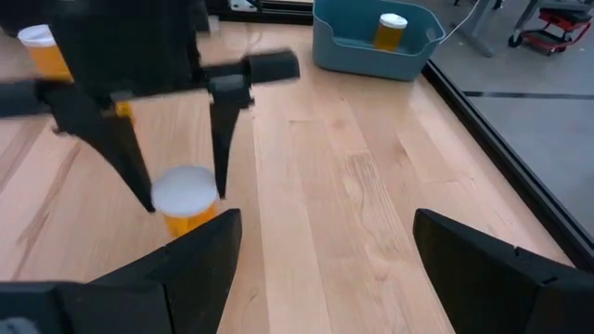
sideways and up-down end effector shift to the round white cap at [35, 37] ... left: 0.311 m and up: 0.076 m
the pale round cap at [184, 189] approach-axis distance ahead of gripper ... 0.097 m
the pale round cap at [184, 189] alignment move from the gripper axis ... left: 0.092 m and down: 0.033 m
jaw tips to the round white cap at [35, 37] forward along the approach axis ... 0.273 m
